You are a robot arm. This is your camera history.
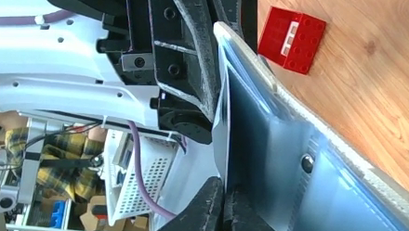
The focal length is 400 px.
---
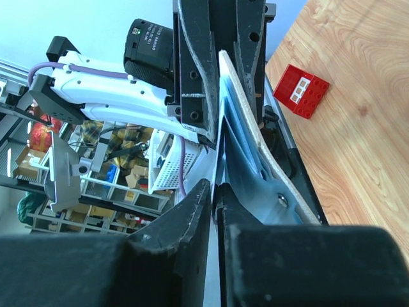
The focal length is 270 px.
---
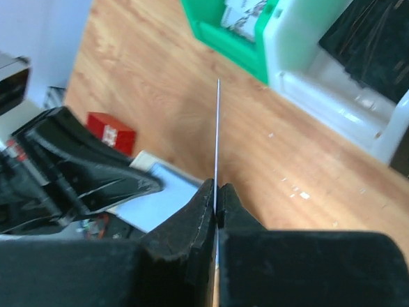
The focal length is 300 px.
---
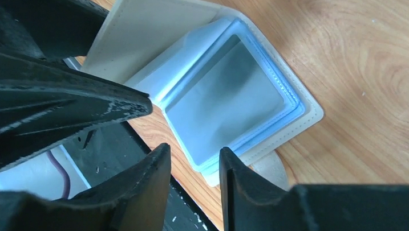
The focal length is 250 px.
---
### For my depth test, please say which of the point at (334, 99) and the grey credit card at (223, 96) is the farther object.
grey credit card at (223, 96)

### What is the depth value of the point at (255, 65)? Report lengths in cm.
15.3

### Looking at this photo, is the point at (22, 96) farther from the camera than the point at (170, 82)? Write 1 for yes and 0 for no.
0

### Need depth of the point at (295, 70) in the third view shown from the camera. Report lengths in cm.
25.7

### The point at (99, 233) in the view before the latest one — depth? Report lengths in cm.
54.7

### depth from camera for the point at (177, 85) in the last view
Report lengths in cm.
18.4

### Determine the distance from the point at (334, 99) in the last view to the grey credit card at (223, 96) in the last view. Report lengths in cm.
6.7

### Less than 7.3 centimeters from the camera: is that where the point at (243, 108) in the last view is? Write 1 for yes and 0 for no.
0

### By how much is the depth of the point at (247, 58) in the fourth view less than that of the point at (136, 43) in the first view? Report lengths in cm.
8.3

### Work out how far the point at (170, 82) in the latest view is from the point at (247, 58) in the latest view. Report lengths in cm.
5.8

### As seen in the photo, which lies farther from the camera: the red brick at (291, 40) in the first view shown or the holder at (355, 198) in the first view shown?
red brick

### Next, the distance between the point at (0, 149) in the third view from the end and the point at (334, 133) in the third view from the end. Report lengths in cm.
511.9

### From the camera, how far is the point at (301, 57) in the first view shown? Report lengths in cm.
45.2

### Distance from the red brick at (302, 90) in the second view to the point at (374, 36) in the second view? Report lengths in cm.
11.8

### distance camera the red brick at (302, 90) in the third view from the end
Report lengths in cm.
41.4

